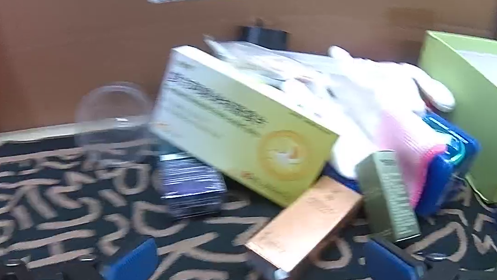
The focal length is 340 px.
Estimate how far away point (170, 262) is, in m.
0.194
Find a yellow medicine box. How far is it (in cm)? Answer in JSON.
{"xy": [246, 130], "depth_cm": 21.6}
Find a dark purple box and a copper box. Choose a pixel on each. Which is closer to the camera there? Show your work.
Dark purple box: pixel (191, 185), depth: about 21.9 cm
Copper box: pixel (306, 227), depth: about 19.6 cm
Compare the depths: 19.6 < 21.9
Closer to the camera: copper box
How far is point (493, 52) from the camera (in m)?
0.319
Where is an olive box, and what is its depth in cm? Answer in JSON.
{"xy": [391, 197], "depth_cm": 20.1}
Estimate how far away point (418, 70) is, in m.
0.310
